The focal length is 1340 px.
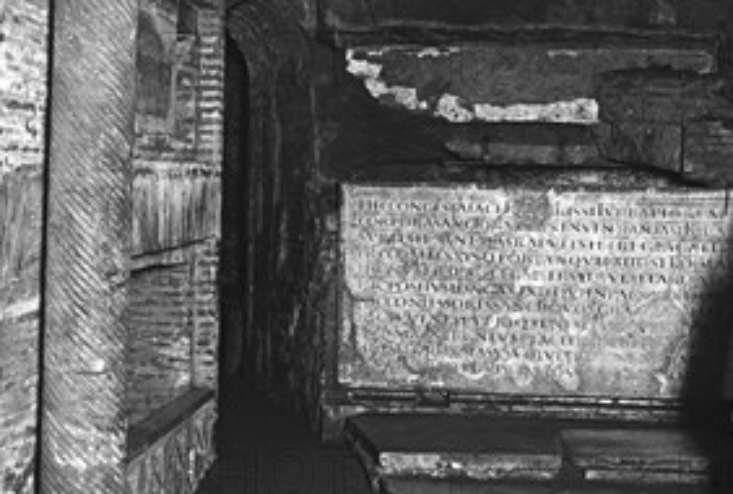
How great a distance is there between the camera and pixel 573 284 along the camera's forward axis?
28.0ft

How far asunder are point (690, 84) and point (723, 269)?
1224 mm

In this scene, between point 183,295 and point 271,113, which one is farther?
point 271,113

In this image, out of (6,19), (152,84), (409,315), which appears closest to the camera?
(6,19)

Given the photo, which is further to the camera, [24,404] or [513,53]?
[513,53]

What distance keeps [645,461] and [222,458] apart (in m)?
2.50

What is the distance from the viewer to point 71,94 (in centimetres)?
497

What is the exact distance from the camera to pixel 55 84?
197 inches

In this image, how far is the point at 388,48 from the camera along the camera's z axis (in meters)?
8.98

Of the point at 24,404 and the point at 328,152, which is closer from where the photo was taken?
the point at 24,404

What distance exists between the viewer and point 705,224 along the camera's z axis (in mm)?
8409

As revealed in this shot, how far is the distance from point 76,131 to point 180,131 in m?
2.61

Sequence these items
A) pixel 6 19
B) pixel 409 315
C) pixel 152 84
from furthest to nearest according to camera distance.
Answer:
pixel 409 315
pixel 152 84
pixel 6 19

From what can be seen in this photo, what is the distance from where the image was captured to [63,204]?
5.00 m

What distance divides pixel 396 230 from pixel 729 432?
2408 millimetres

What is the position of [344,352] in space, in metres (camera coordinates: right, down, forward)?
(-0.14, 0.67, 8.73)

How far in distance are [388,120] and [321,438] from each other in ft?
6.98

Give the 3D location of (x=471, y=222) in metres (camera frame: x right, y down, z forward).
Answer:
(0.68, -0.16, 8.58)

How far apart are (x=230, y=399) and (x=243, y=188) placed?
7.23 ft

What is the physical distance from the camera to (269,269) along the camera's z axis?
9.58 metres

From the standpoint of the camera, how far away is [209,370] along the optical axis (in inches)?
315

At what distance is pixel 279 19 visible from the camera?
901 cm

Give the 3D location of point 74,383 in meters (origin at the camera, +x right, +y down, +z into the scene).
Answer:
(-1.08, 0.50, 5.05)
